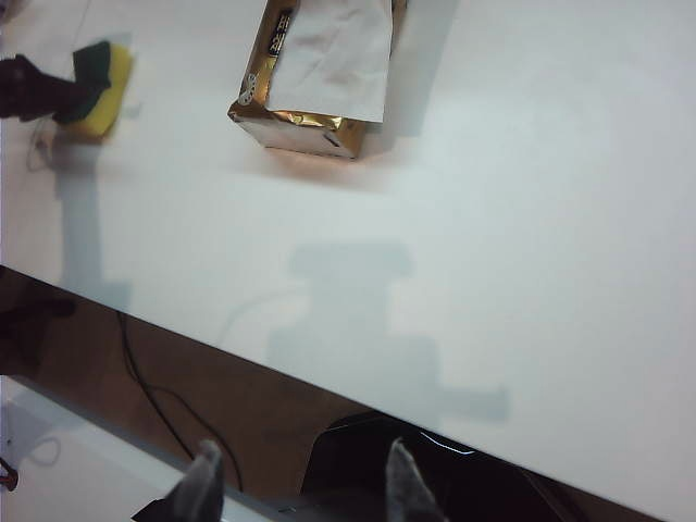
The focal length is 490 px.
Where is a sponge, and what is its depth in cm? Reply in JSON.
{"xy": [102, 64], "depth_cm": 54.0}
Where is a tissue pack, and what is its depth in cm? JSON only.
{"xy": [327, 135], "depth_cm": 36.0}
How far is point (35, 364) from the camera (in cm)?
189.0
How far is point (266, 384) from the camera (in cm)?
139.6
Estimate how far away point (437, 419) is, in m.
0.32
